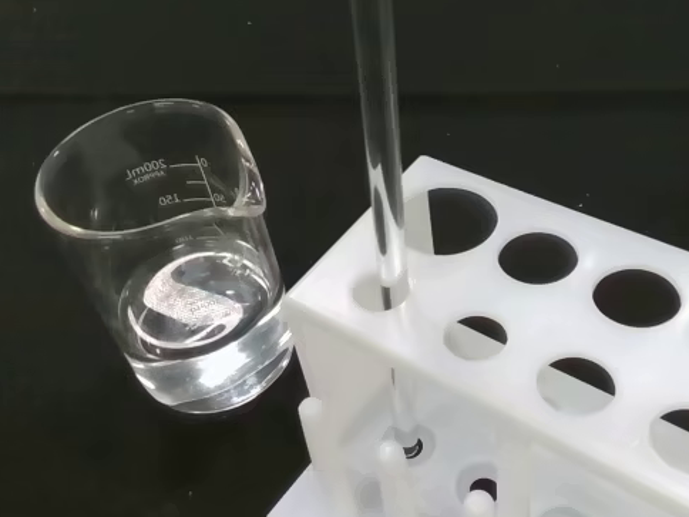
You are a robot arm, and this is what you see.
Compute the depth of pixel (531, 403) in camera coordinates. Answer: 208 millimetres.
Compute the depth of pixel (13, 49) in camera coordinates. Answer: 535 millimetres.
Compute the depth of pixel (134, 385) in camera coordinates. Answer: 344 millimetres.
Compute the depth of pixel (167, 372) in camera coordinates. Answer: 311 millimetres.
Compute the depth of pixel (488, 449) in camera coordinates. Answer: 295 millimetres.
